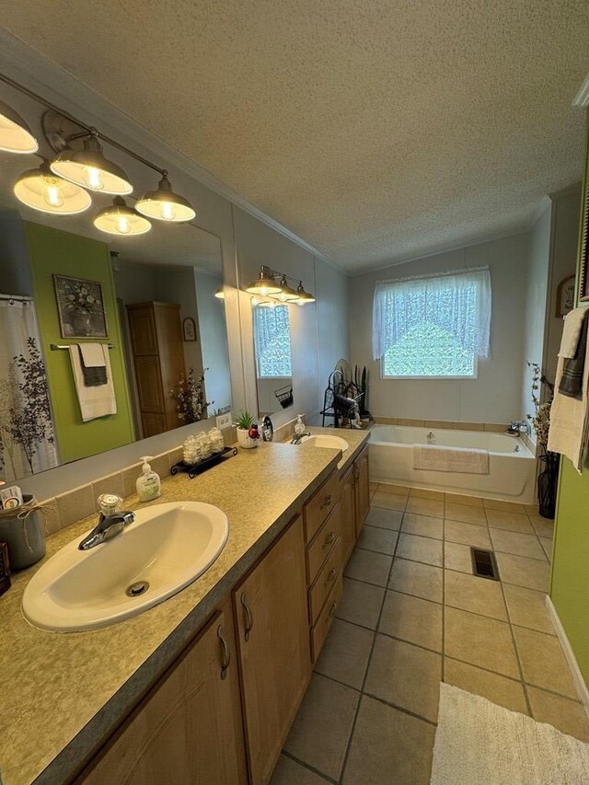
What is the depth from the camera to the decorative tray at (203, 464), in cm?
143.9
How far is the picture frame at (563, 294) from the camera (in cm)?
234.8
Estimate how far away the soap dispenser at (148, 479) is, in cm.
118.4
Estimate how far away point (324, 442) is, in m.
2.24
